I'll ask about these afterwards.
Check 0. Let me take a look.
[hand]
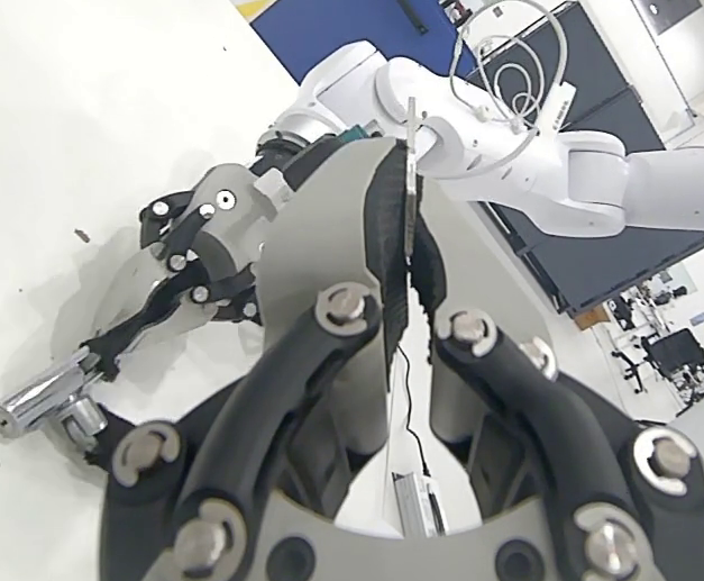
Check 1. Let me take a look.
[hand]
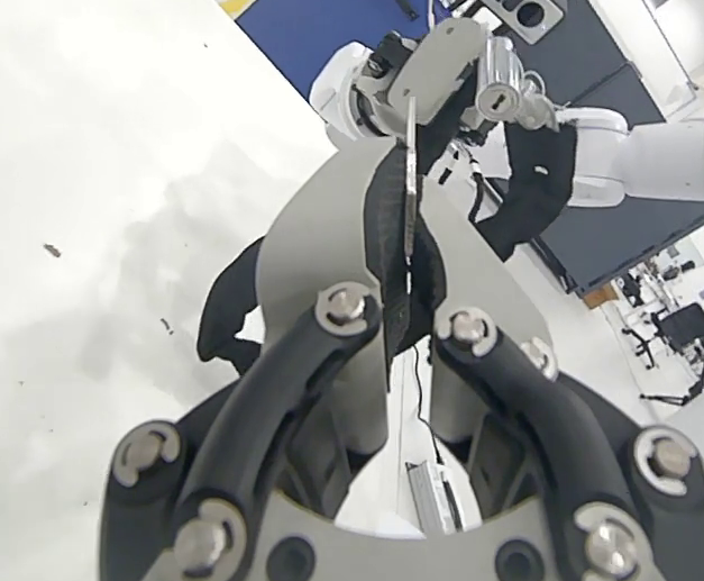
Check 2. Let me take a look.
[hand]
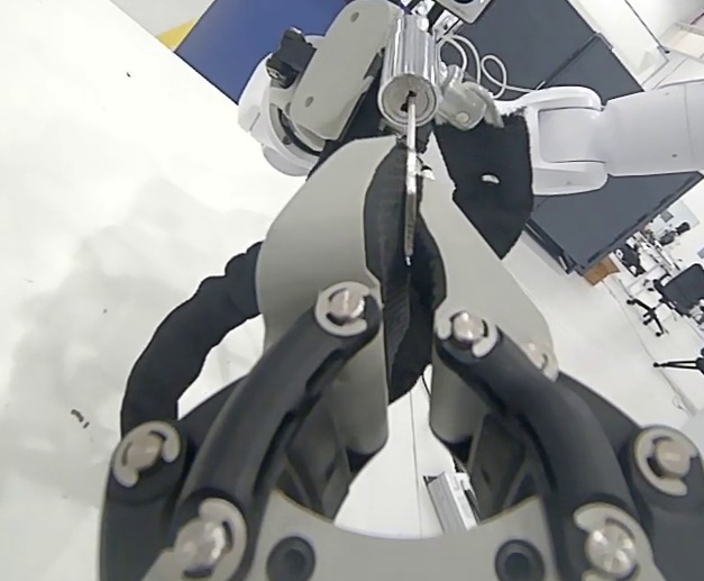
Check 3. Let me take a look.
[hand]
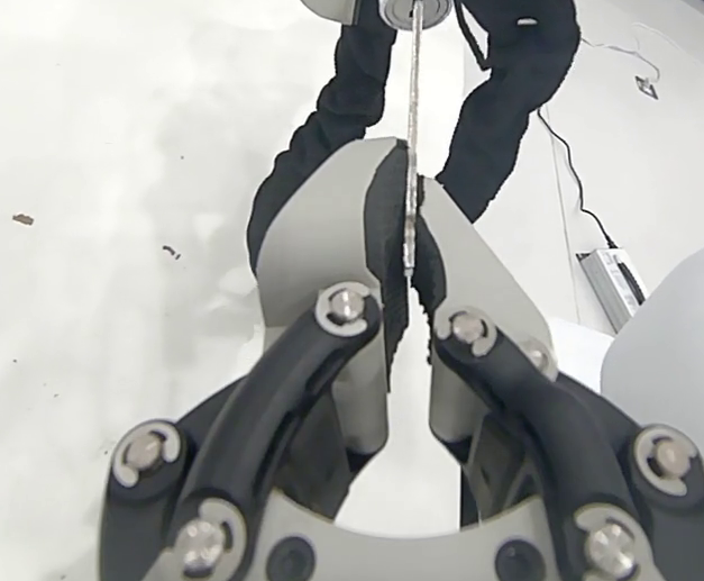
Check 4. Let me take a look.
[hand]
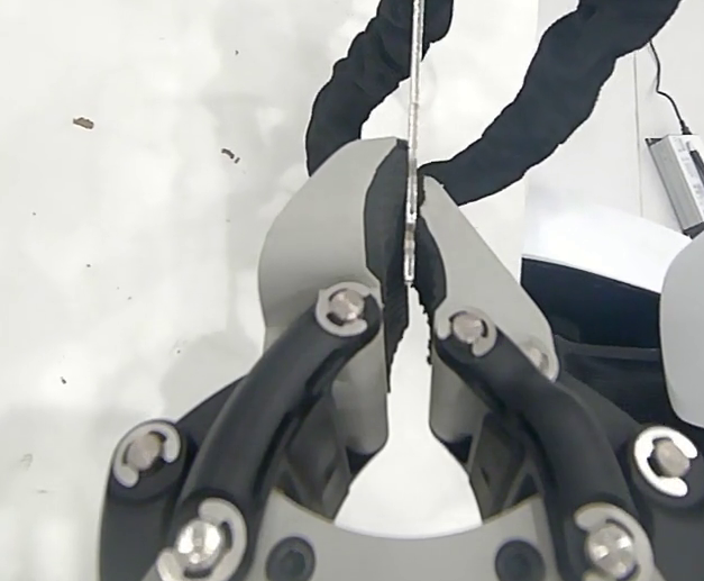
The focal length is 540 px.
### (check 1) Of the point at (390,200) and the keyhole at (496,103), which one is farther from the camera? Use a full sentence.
Of the pair the keyhole at (496,103) and the point at (390,200), the one farther out is the keyhole at (496,103).

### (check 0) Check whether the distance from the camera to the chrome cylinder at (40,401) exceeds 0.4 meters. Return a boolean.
false

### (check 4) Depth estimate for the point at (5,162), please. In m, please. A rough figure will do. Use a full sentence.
Looking through the camera, the point at (5,162) is about 0.29 meters away.

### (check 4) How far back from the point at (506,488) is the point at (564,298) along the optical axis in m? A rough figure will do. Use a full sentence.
Depth-wise, the point at (564,298) exceeds the point at (506,488) by 0.64 meters.

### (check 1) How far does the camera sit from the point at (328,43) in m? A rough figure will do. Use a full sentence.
Seen from the camera, the point at (328,43) lies at a depth of 1.14 meters.

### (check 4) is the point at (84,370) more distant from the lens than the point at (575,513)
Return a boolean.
true

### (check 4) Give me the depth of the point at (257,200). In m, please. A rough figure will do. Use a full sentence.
The photo places the point at (257,200) at a depth of 0.32 meters.

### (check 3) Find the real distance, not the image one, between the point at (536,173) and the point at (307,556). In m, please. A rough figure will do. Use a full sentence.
The segment joining the point at (536,173) and the point at (307,556) has a length of 1.70 meters.

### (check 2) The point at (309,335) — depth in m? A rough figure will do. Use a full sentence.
The point at (309,335) has a depth from the camera of 0.09 meters.

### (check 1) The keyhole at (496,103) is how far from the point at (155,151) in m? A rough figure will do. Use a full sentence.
The estimated distance from the keyhole at (496,103) to the point at (155,151) is 0.32 meters.

